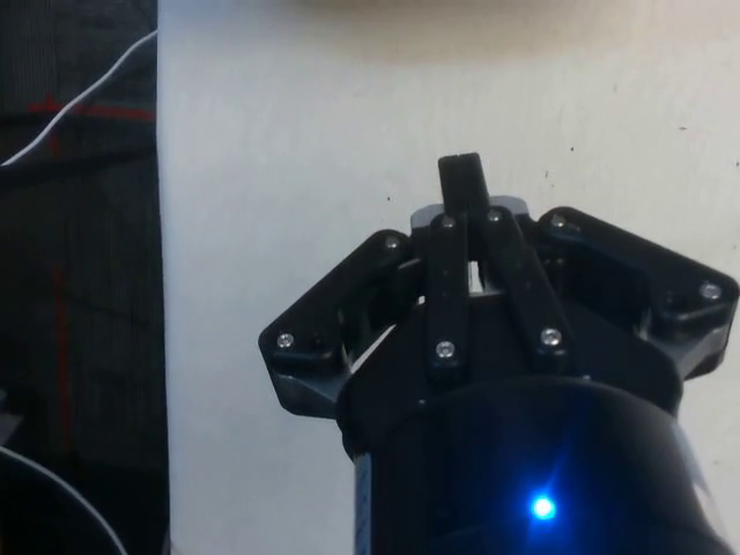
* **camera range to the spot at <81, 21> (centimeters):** 130.8
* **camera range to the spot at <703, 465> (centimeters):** 55.3
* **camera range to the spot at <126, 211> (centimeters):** 140.4
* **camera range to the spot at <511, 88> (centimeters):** 50.2
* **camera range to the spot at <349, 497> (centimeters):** 61.6
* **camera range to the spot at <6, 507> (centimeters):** 155.6
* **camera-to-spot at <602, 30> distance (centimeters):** 48.4
